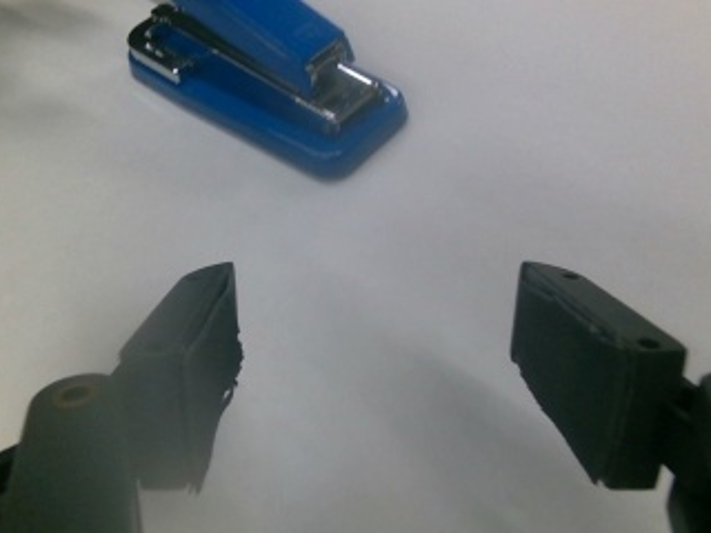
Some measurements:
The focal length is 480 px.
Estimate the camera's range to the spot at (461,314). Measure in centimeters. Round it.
I'd estimate 15 centimeters.
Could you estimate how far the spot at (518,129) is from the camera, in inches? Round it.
Somewhere near 7 inches.
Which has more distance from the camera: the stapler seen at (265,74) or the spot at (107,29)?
The spot at (107,29) is the farther one.
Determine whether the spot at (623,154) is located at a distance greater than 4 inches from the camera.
Yep.
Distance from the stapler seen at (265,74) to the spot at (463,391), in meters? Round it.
That's roughly 0.13 meters.
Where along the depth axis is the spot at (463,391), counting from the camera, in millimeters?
I'd say 132 millimeters.
